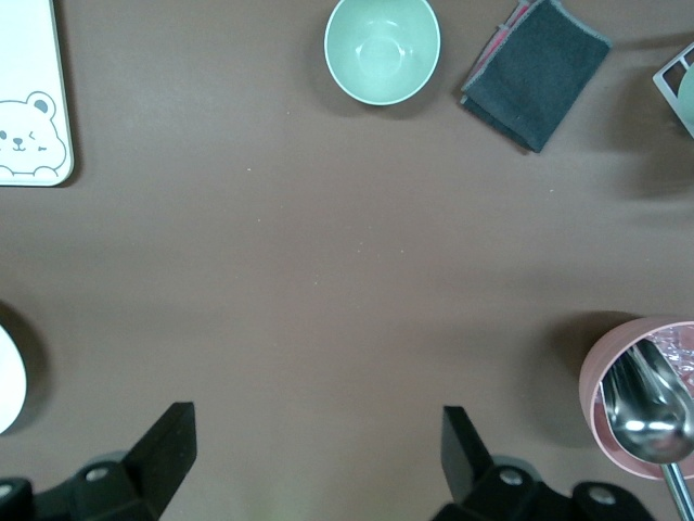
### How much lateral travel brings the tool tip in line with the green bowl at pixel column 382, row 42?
0.051 m right.

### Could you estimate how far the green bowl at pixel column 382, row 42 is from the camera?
0.475 m.

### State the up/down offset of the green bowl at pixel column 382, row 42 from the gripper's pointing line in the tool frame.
0.271 m up.

